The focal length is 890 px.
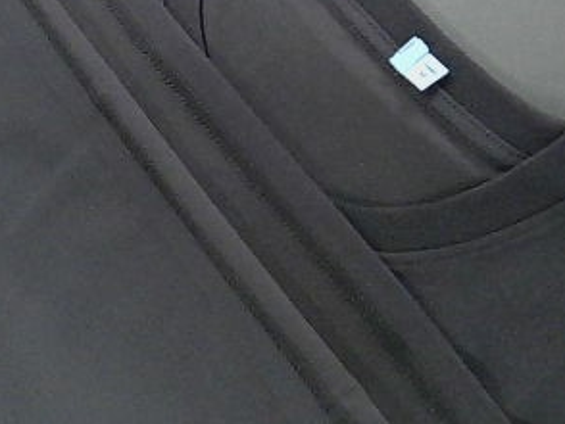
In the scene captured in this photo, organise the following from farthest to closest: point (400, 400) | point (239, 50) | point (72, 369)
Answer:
point (72, 369), point (239, 50), point (400, 400)

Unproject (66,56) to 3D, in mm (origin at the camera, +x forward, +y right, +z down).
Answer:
(371, -92, -66)

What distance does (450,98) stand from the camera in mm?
306

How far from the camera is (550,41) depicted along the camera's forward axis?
295mm

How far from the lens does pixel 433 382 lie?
0.311 meters

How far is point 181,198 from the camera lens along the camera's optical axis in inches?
13.77

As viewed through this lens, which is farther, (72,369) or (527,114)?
(72,369)

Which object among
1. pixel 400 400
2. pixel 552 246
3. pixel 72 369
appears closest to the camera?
pixel 552 246

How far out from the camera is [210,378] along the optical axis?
13.62 inches

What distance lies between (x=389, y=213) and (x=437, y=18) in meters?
0.071

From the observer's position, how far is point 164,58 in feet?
1.155

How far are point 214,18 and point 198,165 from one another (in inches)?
2.29

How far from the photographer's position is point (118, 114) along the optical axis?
0.361 meters

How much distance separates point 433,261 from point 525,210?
36 millimetres

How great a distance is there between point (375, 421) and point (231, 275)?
0.248 feet

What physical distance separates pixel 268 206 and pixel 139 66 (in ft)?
0.264

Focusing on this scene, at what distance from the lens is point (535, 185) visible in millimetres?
295

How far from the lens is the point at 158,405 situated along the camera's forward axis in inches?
14.00

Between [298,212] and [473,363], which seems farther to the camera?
[298,212]

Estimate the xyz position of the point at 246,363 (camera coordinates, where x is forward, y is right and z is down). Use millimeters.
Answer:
(340, -14, 57)

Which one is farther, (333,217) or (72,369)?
(72,369)

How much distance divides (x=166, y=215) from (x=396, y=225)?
9.4 cm

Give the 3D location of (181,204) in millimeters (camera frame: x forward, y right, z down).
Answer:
(350, -40, -3)
